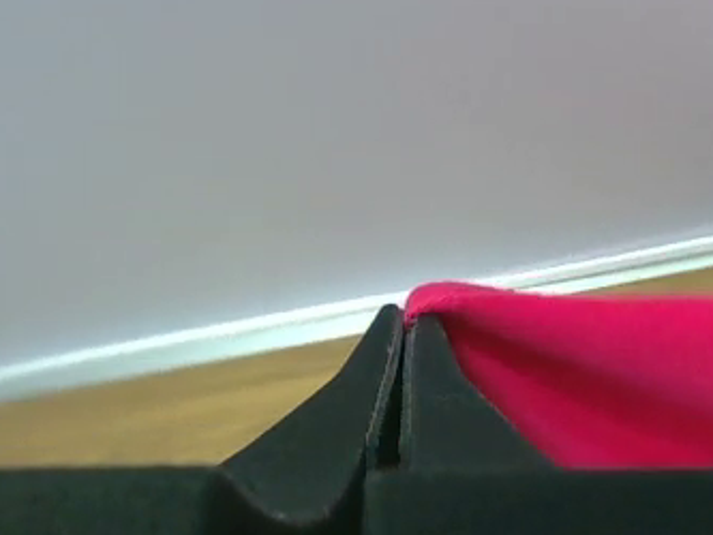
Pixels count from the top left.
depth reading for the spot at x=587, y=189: 56.7 cm
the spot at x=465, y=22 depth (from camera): 45.2 cm
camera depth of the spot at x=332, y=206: 59.9 cm
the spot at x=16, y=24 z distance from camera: 47.6 cm
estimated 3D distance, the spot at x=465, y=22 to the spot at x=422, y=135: 9.6 cm
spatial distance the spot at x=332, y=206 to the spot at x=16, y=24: 23.1 cm
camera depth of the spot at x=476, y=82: 48.9 cm
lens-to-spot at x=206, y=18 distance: 46.2 cm
